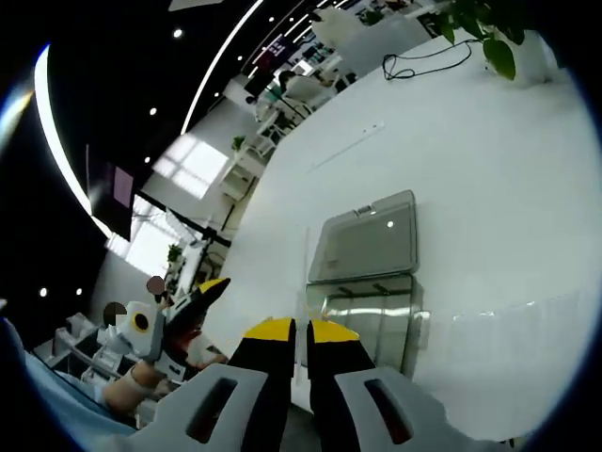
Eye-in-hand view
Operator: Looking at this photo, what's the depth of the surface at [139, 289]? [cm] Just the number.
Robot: 328.0
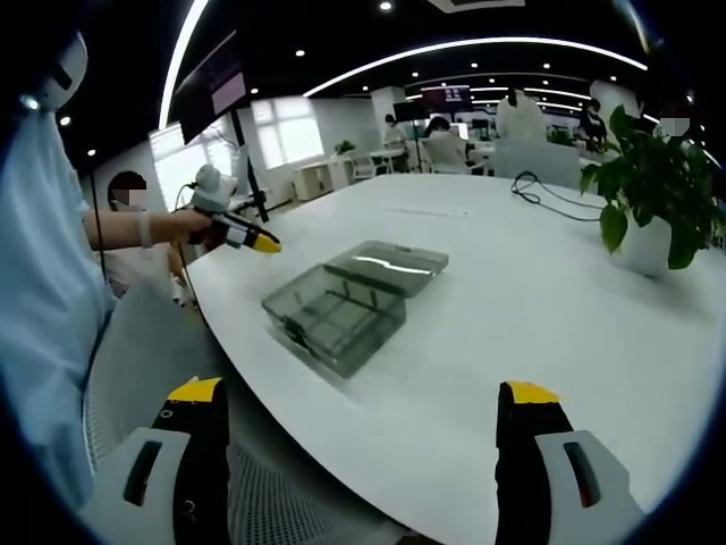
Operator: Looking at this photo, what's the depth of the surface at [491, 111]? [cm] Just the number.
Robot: 421.9
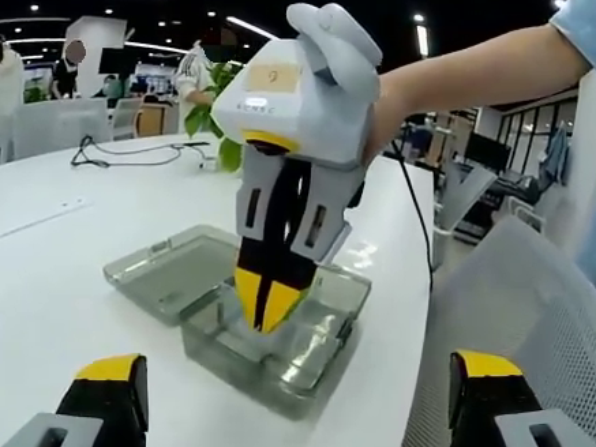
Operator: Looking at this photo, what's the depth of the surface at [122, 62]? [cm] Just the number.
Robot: 283.0
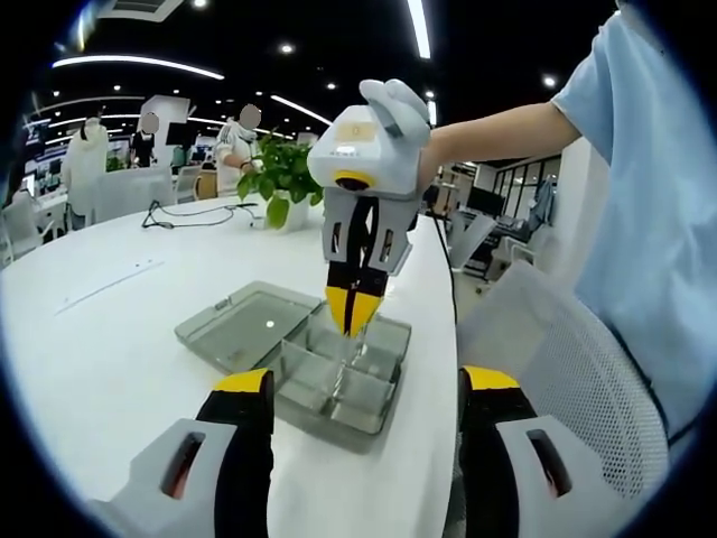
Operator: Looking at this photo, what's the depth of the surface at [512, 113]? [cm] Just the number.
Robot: 19.6
